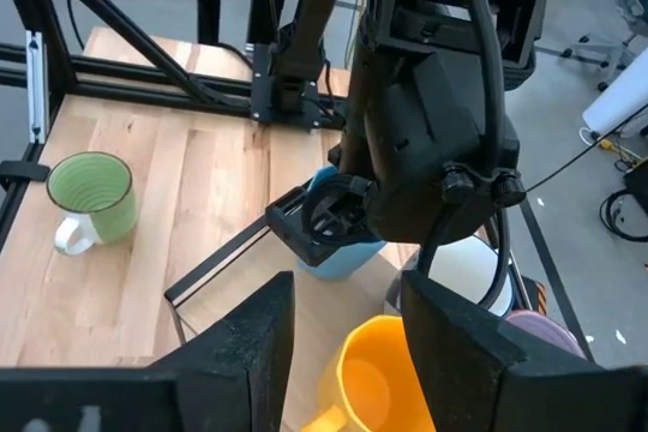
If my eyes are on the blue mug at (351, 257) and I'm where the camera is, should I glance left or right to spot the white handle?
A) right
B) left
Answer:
B) left
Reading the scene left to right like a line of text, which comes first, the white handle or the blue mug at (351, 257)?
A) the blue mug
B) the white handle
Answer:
B) the white handle
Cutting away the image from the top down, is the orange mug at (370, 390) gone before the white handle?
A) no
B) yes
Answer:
A) no
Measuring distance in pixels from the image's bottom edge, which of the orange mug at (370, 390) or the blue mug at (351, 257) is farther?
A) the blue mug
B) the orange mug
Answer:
A) the blue mug
